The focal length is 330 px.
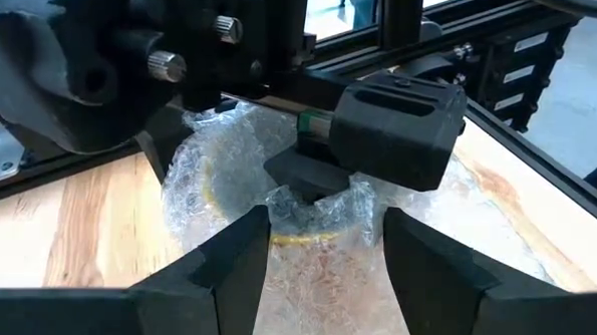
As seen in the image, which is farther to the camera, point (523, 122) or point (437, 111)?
point (523, 122)

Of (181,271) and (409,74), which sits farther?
(409,74)

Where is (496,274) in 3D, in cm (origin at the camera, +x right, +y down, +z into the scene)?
(3.8, 2.1, 6.2)

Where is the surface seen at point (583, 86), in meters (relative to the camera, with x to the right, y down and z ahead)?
(1.224, -0.347, 1.376)

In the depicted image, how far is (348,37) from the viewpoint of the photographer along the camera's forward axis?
368 mm

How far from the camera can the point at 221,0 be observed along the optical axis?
0.086m

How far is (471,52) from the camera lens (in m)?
0.384

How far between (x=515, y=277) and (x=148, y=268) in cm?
23.3

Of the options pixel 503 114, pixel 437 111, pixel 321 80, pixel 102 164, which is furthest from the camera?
pixel 503 114

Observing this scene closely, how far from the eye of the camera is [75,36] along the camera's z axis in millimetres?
67

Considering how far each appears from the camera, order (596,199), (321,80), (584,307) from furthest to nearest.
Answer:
1. (596,199)
2. (321,80)
3. (584,307)

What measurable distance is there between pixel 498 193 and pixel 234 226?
8.44 inches

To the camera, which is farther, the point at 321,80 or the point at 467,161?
the point at 467,161

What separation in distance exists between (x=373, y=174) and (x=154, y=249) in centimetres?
20.4

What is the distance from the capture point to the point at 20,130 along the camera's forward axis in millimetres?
278

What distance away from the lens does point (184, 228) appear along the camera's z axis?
0.121 meters

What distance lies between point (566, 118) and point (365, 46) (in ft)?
4.375

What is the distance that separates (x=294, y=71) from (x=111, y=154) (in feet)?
0.850

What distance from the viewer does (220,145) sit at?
0.138 meters

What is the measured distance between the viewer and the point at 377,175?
0.323 ft

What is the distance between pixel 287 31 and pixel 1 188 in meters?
0.328

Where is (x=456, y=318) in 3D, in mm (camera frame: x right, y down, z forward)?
(32, 31, 65)

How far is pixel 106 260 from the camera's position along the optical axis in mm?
241
